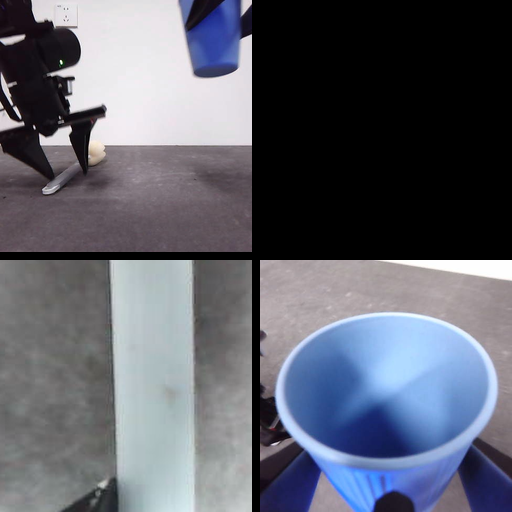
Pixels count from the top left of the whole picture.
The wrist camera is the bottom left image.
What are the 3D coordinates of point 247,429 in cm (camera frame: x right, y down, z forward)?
(3.2, 1.2, 15.1)

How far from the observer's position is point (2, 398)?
0.147 metres

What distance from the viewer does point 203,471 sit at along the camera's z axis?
0.492 ft

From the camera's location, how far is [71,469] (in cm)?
14.9

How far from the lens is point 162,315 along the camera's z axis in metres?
0.129

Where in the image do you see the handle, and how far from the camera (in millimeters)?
[152, 372], 130 millimeters

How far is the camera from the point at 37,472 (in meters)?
0.148

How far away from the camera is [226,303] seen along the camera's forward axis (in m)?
0.150

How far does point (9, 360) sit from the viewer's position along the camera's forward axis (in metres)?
0.147

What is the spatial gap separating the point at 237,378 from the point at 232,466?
0.078ft

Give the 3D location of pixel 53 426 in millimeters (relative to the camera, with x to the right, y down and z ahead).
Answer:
(-18, 10, 148)

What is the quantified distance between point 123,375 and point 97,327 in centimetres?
2.1

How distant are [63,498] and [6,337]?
42mm

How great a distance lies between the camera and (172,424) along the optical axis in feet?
0.430

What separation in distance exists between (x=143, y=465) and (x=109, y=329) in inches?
1.47
